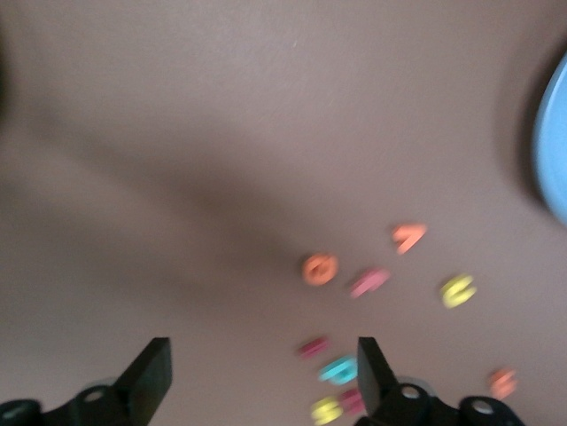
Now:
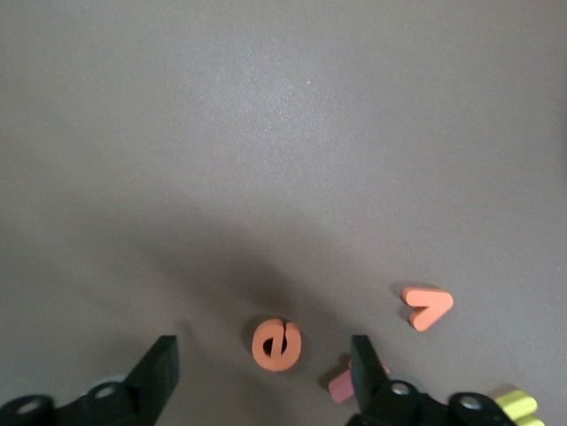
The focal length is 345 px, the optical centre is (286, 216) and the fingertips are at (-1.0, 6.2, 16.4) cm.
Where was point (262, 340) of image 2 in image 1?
[309, 269]
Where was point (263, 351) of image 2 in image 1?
[310, 275]
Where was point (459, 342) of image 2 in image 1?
[425, 257]
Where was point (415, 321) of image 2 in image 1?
[398, 249]
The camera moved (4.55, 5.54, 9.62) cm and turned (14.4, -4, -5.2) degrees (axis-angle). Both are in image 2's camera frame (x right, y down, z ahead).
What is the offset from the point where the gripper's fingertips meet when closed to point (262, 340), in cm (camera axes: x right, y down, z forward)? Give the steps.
In image 1: (309, 269)
Lens distortion: small
Corrected for the turn = (309, 269) rotated by (-14.4, 4, 5.2) degrees = (327, 367)
Parallax in x = 327 - 262 = 65 px
Pixels from centre = 327 - 286 = 41 px
Depth = (focal length * move right - pixels from centre * move ahead) / parallax = (345 * 4.55 - 41 * 9.62) / 65 = (1569.75 - 394.42) / 65 = 1175.33 / 65 = 18.1 cm
Right of the camera = (x - centre x) * depth / focal length = (262 - 286) * 18.1 / 345 = -1.3 cm
Down from the camera = (y - centre y) * depth / focal length = (340 - 216) * 18.1 / 345 = 6.5 cm
Offset = (right, down, depth) - fingertips = (-1.3, 6.5, 18.1) - (-1.0, 6.2, 16.4) = (-0.3, 0.3, 1.7) cm
If I closed now, would that point be between the fingertips? no
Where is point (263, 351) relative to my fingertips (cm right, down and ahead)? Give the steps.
In image 1: (310, 275)
Lens distortion: small
Corrected for the turn = (310, 275) rotated by (-14.4, 4, 5.2) degrees = (327, 374)
Parallax in x = 327 - 263 = 64 px
Pixels from centre = 327 - 286 = 41 px
Depth = (focal length * move right - pixels from centre * move ahead) / parallax = (345 * 4.55 - 41 * 9.62) / 64 = (1569.75 - 394.42) / 64 = 1175.33 / 64 = 18.4 cm
Right of the camera = (x - centre x) * depth / focal length = (263 - 286) * 18.4 / 345 = -1.2 cm
Down from the camera = (y - centre y) * depth / focal length = (351 - 216) * 18.4 / 345 = 7.2 cm
Offset = (right, down, depth) - fingertips = (-1.2, 7.2, 18.4) - (-1.0, 6.2, 16.4) = (-0.2, 1.0, 2.0) cm
If I closed now, would that point be between the fingertips? no
